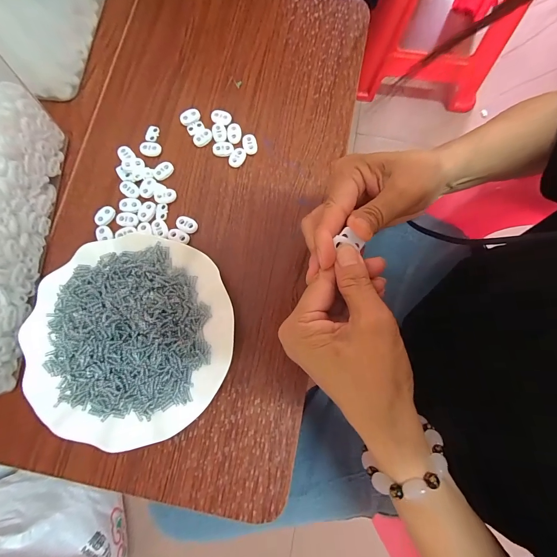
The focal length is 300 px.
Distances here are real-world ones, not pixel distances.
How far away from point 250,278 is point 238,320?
0.044m

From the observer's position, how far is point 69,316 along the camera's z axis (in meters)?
0.274

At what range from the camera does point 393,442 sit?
0.561 feet

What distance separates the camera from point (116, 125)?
344mm

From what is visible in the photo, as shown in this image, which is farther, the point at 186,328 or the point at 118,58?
the point at 118,58

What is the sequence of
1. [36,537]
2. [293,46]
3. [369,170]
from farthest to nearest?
[36,537]
[293,46]
[369,170]

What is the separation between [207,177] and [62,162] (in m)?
0.159

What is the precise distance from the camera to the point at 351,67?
0.365m

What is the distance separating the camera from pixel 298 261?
1.022ft

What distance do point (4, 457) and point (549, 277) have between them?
58.2 centimetres

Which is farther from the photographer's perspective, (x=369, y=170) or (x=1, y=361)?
(x=1, y=361)

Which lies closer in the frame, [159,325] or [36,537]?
[159,325]

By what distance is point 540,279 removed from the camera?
0.344m

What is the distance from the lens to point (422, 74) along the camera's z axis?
2.830 ft

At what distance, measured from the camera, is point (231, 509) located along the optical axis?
0.268m

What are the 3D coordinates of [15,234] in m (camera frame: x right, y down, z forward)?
(-0.239, -0.040, 0.277)

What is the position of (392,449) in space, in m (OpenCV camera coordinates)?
(0.065, 0.097, 0.173)

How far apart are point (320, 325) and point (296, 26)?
15.40 inches

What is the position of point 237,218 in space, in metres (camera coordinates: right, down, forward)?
(-0.043, -0.063, 0.320)

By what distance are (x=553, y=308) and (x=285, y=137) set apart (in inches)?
13.57

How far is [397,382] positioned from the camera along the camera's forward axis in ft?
0.544

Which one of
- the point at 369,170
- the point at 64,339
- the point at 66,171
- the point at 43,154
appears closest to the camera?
the point at 369,170

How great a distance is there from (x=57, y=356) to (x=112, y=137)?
0.777ft
